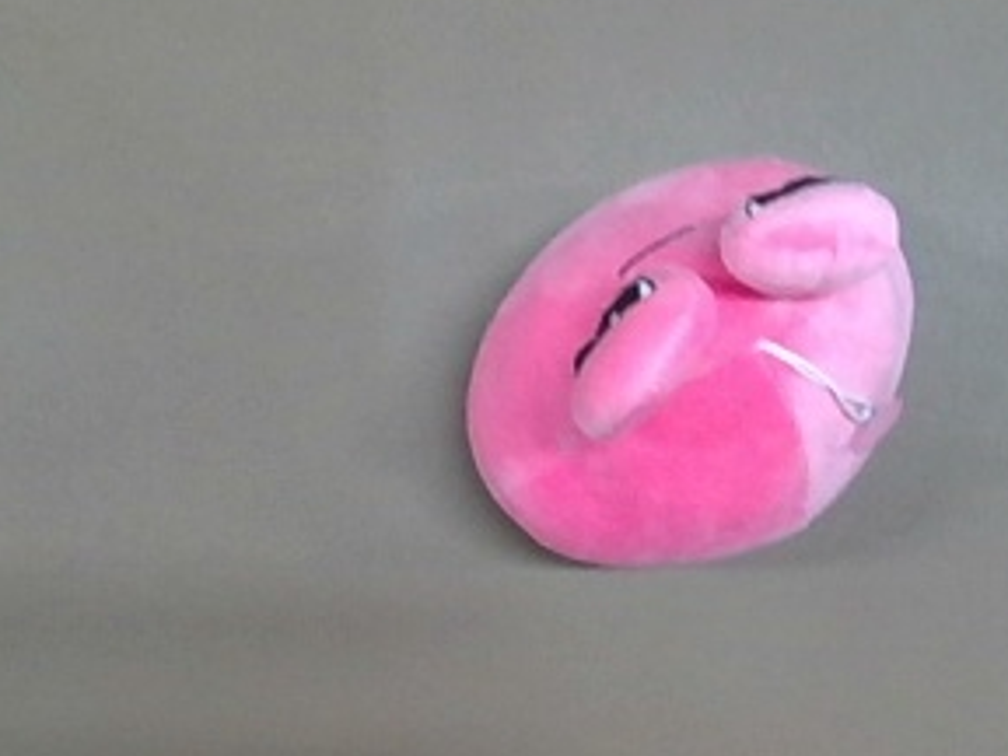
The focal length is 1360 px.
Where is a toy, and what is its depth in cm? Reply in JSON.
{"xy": [684, 376], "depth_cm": 48.1}
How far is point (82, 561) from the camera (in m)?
0.629
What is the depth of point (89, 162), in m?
0.608
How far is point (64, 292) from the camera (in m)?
0.614
